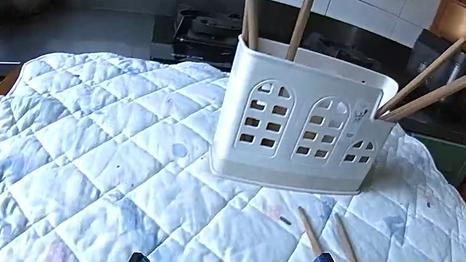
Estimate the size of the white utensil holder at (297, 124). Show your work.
Real size ~ 15.5 cm
Edge pixels: (289, 188), (322, 54)
Size in the image = sqrt((322 - 289)**2 + (188 - 54)**2) = 138 px
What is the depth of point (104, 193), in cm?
30.0
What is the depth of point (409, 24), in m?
1.153
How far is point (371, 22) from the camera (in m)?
1.135
